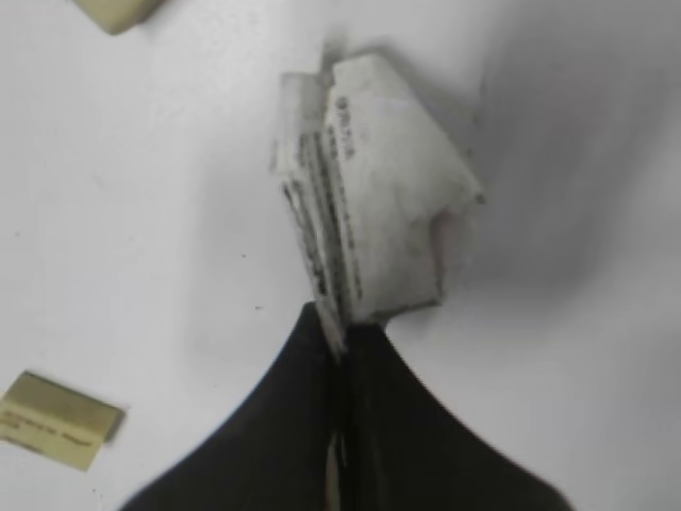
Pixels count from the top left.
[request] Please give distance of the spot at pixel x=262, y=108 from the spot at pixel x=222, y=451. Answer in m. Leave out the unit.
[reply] 0.069
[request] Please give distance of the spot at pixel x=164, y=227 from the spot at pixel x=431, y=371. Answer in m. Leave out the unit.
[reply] 0.083
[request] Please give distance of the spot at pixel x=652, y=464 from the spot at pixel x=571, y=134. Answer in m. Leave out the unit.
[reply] 0.120
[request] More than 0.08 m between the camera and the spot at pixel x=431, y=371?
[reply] yes
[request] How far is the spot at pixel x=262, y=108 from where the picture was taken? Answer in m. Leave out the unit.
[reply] 0.110
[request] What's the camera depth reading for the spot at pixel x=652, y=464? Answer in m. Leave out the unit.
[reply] 0.166
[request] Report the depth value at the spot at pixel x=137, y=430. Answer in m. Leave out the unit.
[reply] 0.171
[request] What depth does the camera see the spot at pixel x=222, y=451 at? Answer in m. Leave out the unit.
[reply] 0.067
